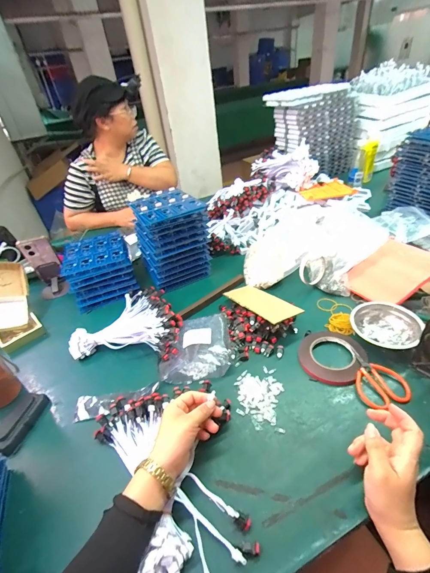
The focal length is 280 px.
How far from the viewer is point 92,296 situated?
800 millimetres

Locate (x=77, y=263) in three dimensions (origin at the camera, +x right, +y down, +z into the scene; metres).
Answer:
(-0.388, -0.066, 0.803)

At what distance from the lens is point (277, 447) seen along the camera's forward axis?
1.465 ft

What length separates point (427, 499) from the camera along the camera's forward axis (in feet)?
2.079

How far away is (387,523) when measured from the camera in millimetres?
326

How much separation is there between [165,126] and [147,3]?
2.624 ft

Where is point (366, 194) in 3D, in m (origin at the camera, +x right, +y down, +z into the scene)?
(0.646, -0.394, 1.212)

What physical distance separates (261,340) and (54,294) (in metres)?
0.668

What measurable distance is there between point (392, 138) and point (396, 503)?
1598 millimetres

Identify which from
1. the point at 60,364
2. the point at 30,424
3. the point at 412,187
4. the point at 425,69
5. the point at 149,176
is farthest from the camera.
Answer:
the point at 425,69

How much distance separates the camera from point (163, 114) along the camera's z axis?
249.9 centimetres

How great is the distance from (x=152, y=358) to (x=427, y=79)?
1881mm

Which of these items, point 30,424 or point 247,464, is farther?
point 30,424

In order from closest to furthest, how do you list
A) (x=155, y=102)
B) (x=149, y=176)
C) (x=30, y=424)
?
1. (x=30, y=424)
2. (x=149, y=176)
3. (x=155, y=102)

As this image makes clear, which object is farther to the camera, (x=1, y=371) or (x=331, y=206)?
(x=331, y=206)

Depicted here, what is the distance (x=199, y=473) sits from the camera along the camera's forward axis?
427 mm

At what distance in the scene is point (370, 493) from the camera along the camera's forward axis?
0.342 meters

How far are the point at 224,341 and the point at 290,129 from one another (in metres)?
1.154

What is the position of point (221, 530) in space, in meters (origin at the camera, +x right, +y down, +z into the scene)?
(0.009, 0.321, 0.373)

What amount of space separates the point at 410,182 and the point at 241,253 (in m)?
0.644

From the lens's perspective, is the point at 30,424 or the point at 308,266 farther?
the point at 308,266

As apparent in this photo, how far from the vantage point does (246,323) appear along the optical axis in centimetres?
64.0

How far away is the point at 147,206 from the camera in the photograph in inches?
30.73
